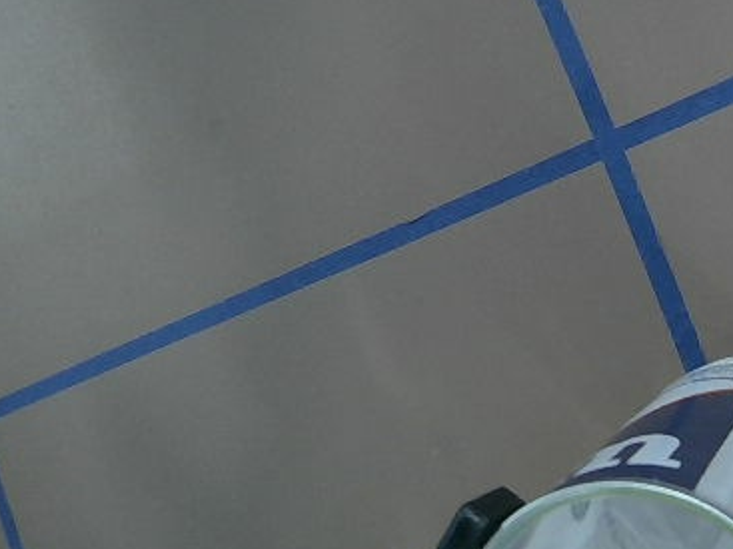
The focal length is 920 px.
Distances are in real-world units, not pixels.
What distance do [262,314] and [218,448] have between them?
0.077 m

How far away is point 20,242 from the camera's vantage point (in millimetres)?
531

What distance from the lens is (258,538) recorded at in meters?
0.479

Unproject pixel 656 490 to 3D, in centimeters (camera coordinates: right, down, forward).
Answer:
(6.4, 4.8, 20.1)

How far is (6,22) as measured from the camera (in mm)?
521

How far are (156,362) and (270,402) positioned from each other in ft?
0.234

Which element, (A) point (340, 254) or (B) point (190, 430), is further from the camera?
(B) point (190, 430)

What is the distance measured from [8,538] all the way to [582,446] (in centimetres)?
35.0

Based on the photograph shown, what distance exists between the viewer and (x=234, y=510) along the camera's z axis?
0.484 metres

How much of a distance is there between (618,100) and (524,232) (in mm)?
69

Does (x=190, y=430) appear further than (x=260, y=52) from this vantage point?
Yes

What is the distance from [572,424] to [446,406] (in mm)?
60

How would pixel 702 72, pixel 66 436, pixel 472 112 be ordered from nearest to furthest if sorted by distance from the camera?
1. pixel 702 72
2. pixel 472 112
3. pixel 66 436

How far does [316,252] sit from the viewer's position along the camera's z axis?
0.449 metres

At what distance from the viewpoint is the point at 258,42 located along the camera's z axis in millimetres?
453

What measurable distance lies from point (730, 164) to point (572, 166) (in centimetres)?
6.5

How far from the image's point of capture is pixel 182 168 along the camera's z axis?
47.9 cm

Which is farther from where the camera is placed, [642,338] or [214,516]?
[214,516]

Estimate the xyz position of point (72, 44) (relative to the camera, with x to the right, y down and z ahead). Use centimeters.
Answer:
(-15.5, -12.2, 50.2)

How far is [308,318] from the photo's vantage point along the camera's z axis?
454 mm

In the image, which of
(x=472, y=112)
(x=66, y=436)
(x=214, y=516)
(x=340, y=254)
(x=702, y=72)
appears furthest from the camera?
(x=66, y=436)

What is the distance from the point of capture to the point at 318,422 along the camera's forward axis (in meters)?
0.457

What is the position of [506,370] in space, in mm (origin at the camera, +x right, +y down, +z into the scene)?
(63, 43, 411)
